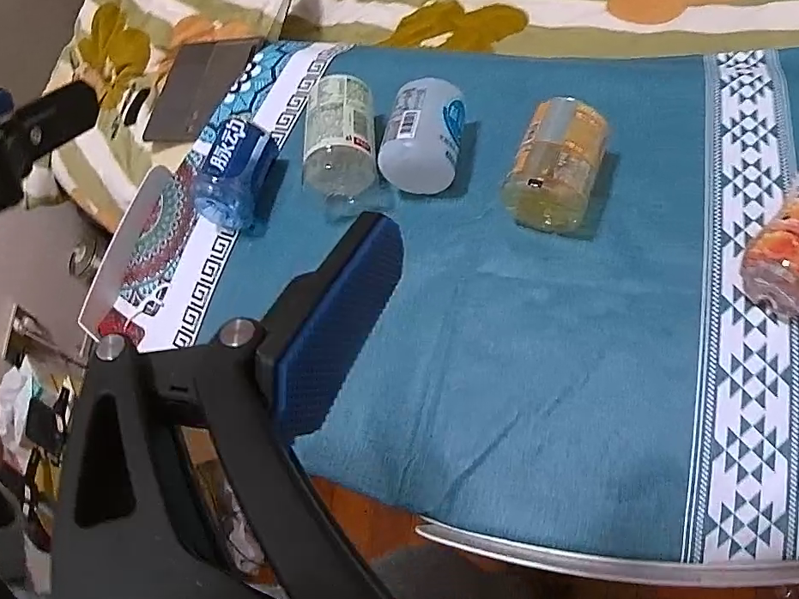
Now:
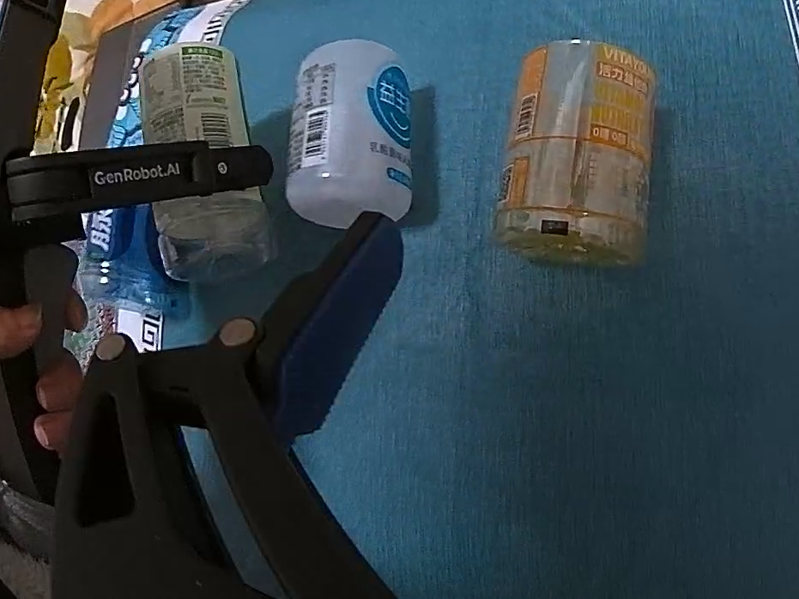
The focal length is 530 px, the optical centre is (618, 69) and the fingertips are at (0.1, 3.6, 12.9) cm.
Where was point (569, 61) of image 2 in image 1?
[562, 107]
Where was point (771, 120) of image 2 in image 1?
[681, 169]
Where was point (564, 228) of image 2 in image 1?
[541, 186]
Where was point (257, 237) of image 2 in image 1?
[364, 174]
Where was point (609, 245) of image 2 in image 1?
[565, 210]
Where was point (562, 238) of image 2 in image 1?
[539, 194]
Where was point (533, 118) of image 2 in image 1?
[536, 133]
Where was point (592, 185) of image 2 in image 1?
[561, 169]
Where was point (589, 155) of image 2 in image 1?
[562, 154]
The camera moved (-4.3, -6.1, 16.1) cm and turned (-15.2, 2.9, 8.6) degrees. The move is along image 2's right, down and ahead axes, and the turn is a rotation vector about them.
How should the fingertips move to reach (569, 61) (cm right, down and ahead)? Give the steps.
Match in image 1: (562, 107)
Lens distortion: small
With the camera's turn undone = (562, 107) rotated by (15.2, -2.9, -8.6) degrees = (529, -24)
Disparity in y = -24 - 61 = -85 px
Pixels from centre = -24 - 69 = -93 px
Depth = (focal length · move down - pixels from centre · move ahead) / disparity = (530 · (-6.1) - (-93) · 16.1) / (-85) = (-3233 - (-1497.3)) / (-85) = -1735.7 / (-85) = 20.4 cm
Right of the camera = (x - centre x) · depth / focal length = (569 - 618) · 20.4 / 530 = -1.9 cm
Down from the camera = (y - centre y) · depth / focal length = (61 - 69) · 20.4 / 530 = -0.3 cm
From the fingertips = (right, down, depth) - fingertips = (-1.9, -0.3, 20.4) - (0.1, 3.6, 12.9) = (-2.0, -3.9, 7.5) cm
Between the fingers? no
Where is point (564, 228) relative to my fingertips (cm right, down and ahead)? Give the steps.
Match in image 1: (541, 186)
Lens distortion: small
With the camera's turn undone = (541, 186) rotated by (15.2, -2.9, -8.6) degrees = (523, 56)
Disparity in y = 56 - 228 = -172 px
Pixels from centre = 56 - 69 = -13 px
Depth = (focal length · move down - pixels from centre · move ahead) / disparity = (530 · (-6.1) - (-13) · 16.1) / (-172) = (-3233 - (-209.3)) / (-172) = -3023.7 / (-172) = 17.6 cm
Right of the camera ≈ -1.9 cm
Down from the camera ≈ 5.5 cm
From the fingertips = (right, down, depth) - fingertips = (-1.9, 5.5, 17.6) - (0.1, 3.6, 12.9) = (-2.0, 1.9, 4.7) cm
Between the fingers? no
